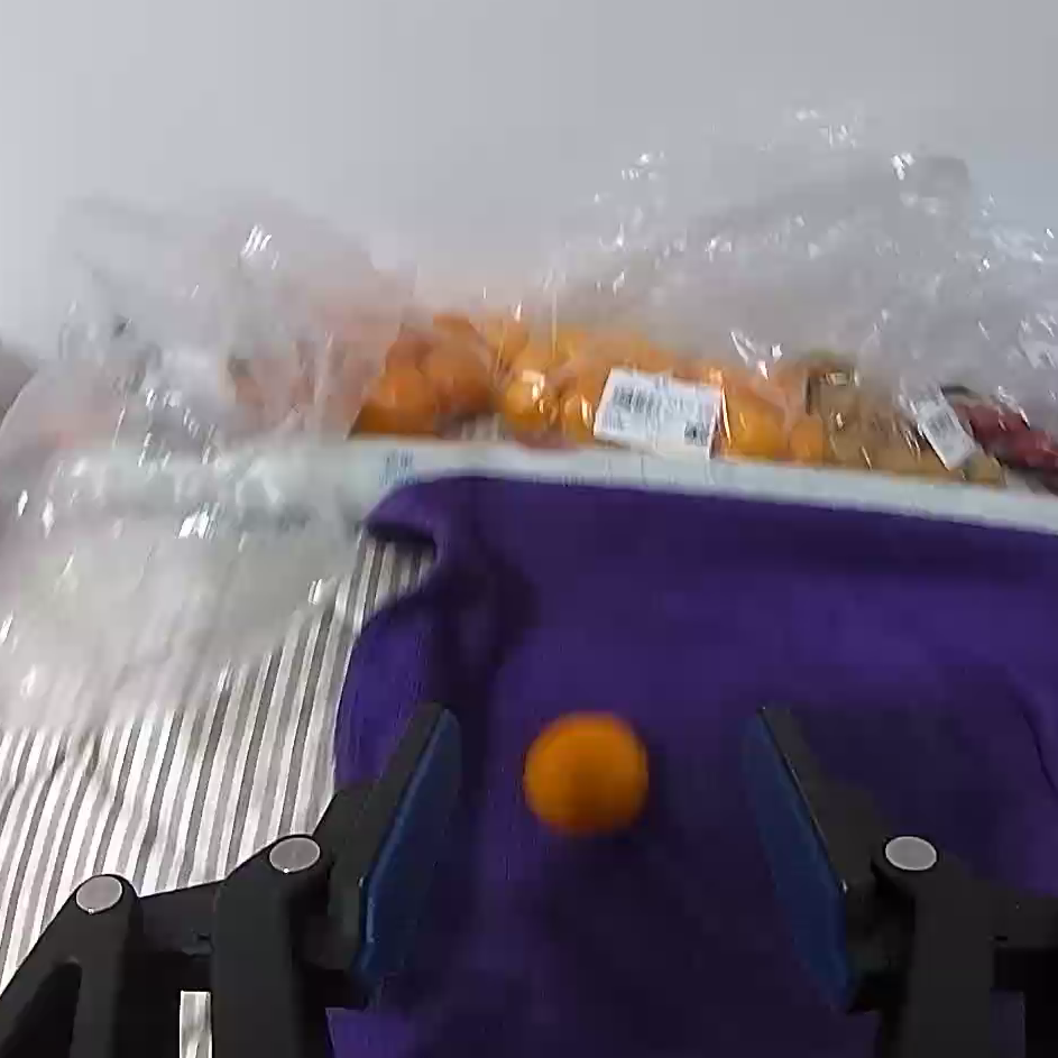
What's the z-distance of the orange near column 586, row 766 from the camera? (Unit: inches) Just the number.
7.0
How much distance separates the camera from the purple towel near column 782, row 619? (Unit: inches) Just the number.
10.3
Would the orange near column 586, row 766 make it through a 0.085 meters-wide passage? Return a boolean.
True
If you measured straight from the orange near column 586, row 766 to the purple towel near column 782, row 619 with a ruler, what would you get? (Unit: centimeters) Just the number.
11.7
